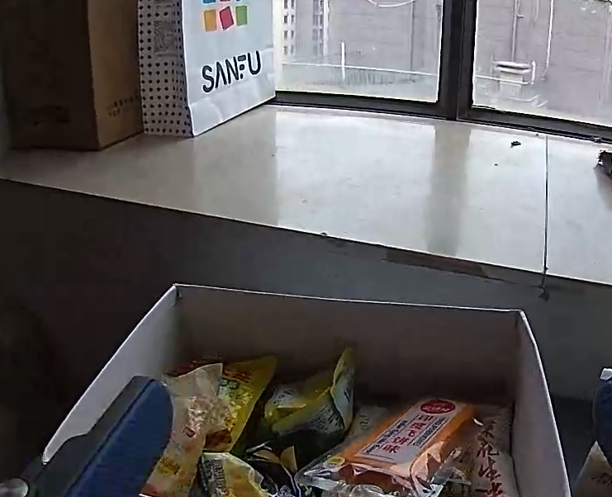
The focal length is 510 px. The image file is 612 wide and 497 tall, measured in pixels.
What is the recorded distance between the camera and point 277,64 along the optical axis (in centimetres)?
105.7

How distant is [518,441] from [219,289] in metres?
0.263

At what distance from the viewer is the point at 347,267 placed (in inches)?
18.79

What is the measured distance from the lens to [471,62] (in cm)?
86.6

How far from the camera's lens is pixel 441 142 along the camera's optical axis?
0.759 m

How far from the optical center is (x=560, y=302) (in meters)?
0.399

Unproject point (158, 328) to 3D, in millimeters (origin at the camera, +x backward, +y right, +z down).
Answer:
(-396, -120, 65)

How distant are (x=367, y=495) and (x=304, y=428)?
8.9 centimetres

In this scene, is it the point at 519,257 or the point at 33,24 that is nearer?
the point at 519,257

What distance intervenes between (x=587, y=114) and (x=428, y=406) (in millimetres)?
739

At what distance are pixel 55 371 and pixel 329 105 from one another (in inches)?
29.69

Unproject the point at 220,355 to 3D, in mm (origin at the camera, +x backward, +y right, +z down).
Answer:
(-439, -76, 94)

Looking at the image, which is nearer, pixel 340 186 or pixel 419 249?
pixel 419 249

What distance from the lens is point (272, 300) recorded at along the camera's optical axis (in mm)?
408

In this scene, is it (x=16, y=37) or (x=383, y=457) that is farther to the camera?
(x=16, y=37)

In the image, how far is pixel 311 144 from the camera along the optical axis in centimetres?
75.5

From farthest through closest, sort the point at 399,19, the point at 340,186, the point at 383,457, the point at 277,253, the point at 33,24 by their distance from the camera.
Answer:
the point at 399,19, the point at 33,24, the point at 340,186, the point at 277,253, the point at 383,457

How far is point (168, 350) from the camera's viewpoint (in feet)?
1.349

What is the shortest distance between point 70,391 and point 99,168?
0.437 m

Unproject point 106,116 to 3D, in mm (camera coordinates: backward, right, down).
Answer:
(-772, -332, -211)

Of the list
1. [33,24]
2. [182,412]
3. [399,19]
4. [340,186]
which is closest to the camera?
[182,412]

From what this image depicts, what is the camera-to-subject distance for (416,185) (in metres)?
0.594

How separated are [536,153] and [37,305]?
2.785 ft
